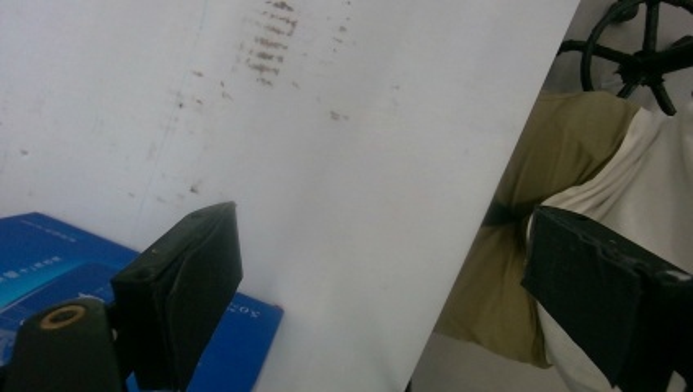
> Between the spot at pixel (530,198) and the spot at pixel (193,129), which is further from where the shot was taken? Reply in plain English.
Farther: the spot at pixel (530,198)
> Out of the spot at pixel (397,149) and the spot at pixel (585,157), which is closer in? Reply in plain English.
It looks like the spot at pixel (397,149) is nearer.
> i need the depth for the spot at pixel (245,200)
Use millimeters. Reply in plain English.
Its depth is about 325 millimetres.
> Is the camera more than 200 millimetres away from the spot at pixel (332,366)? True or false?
True
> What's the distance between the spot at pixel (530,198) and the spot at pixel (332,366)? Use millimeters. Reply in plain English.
About 329 millimetres apart.
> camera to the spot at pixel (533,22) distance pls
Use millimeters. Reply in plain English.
About 311 millimetres from the camera.
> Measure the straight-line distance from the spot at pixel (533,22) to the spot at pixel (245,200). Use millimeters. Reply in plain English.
They're about 302 millimetres apart.
